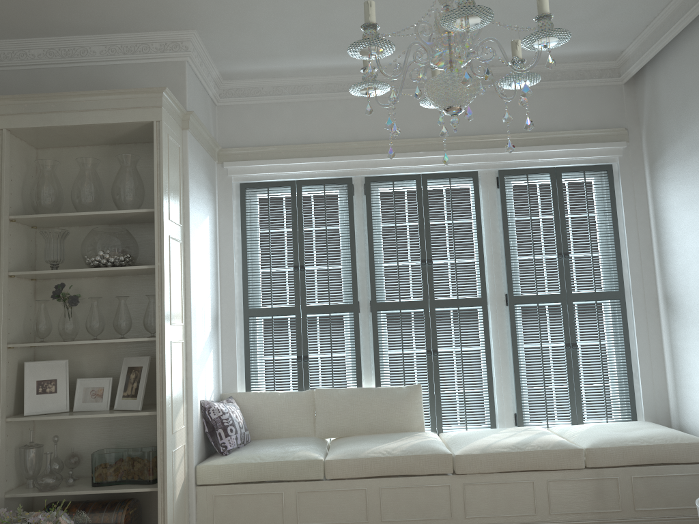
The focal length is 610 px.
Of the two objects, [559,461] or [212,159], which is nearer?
[559,461]

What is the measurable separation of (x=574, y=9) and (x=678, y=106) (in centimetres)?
99

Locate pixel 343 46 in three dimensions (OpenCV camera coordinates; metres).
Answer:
(-0.04, -1.50, 4.20)

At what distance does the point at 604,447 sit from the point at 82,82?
3995 millimetres

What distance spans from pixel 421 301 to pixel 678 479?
196 cm

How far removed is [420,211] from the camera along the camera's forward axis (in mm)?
4582

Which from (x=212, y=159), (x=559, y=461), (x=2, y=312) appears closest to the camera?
(x=2, y=312)

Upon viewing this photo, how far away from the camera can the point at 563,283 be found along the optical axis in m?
4.50

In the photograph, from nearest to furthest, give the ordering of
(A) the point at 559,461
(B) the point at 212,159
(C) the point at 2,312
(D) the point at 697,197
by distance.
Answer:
(C) the point at 2,312 → (A) the point at 559,461 → (D) the point at 697,197 → (B) the point at 212,159

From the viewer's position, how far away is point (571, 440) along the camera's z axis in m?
3.91

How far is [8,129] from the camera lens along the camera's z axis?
3511mm

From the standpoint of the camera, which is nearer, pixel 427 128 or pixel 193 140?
pixel 193 140

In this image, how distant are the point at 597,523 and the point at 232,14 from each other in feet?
12.4

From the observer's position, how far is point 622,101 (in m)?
4.67

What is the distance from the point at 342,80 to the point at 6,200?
250cm

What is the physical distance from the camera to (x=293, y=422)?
429 centimetres

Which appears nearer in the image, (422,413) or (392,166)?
(422,413)

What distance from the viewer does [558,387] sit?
443 centimetres

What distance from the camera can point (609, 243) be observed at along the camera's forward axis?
15.1ft

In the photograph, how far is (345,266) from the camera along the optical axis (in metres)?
4.62

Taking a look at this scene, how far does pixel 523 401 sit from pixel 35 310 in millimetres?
3397

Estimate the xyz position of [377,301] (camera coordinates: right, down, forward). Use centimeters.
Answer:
(21, 29, 451)

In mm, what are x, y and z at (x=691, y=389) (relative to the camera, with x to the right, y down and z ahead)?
(2306, 859, 4086)
